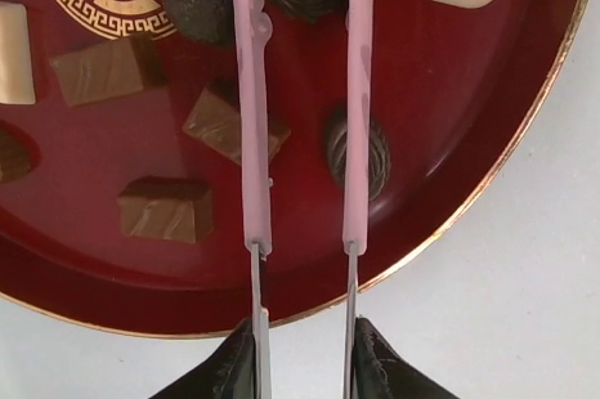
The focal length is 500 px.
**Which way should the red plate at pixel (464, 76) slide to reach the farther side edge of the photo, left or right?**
left

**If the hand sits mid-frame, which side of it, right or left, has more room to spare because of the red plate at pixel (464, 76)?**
left

